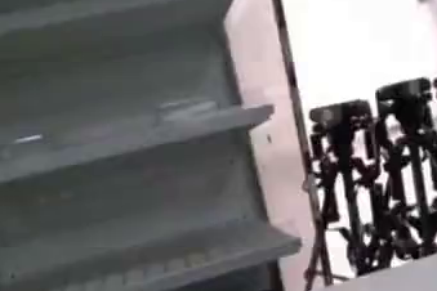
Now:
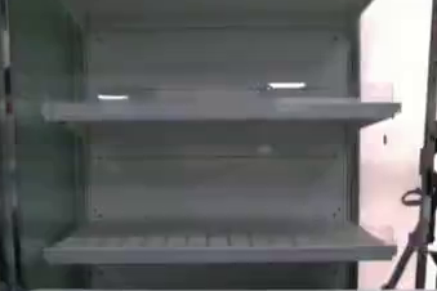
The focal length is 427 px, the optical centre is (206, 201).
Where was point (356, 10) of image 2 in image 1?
[218, 20]
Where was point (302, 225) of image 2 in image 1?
[215, 236]
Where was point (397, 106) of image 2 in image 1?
[270, 108]
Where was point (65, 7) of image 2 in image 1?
out of view
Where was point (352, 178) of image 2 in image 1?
[253, 178]
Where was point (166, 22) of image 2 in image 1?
[34, 66]
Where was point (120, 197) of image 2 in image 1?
[29, 253]
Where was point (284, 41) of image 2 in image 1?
[157, 63]
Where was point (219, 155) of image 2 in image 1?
[120, 186]
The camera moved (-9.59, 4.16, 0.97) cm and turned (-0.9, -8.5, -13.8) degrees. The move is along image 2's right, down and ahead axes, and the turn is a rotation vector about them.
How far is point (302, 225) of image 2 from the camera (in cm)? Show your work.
In image 1: (215, 236)
Lens distortion: small
With the camera's turn undone = (215, 236) rotated by (0.9, 8.5, 13.8) degrees = (270, 239)
Shift in x = 270 - 302 = -32 px
Pixels from centre = 270 - 206 = 64 px
Depth = (focal length · move right - pixels from centre · move ahead) / shift = (427 · (-9.59) - 64 · 0.97) / (-32) = (-4094.93 - 62.08) / (-32) = -4157.01 / (-32) = 129.9 cm
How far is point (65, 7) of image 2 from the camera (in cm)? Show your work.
In image 1: out of view, so can't triangulate
Depth by eye ≈ 126.1 cm
